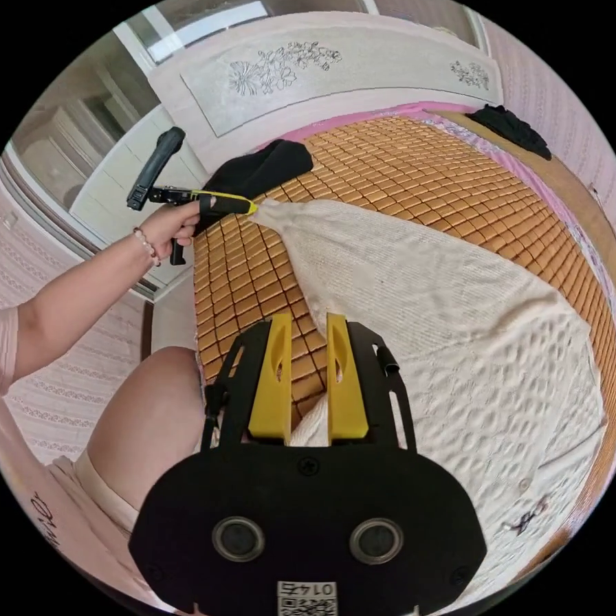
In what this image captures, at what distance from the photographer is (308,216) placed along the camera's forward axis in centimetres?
36.2

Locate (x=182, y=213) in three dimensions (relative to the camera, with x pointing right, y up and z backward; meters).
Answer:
(-0.195, 0.149, -0.246)

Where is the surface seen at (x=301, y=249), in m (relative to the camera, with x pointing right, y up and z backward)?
(-0.012, 0.104, -0.339)

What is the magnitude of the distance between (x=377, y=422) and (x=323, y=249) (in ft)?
0.98

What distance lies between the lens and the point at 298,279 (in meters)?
0.32

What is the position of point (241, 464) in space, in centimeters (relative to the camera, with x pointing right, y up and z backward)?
(-1.9, -4.4, -4.2)

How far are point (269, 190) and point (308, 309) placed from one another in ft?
1.26

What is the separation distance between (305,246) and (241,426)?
32.0 centimetres

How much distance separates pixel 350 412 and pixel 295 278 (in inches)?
10.91

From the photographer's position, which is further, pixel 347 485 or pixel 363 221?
pixel 363 221

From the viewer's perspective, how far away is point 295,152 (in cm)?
44.8

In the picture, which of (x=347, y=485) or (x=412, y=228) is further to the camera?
(x=412, y=228)

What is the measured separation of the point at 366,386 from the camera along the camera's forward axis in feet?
0.24

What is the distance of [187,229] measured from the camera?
0.907 feet

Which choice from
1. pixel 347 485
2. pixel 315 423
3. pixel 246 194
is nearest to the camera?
pixel 347 485

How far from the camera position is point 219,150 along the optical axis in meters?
0.66

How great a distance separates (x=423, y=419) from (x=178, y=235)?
1.467 ft

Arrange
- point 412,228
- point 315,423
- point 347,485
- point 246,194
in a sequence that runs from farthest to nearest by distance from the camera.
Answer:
point 246,194, point 412,228, point 315,423, point 347,485

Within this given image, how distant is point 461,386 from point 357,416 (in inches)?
8.97

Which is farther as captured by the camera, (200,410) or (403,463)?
(200,410)

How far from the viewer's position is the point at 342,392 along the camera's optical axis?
0.231ft

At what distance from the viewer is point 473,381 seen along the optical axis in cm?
18.7

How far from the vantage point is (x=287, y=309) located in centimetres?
30.2
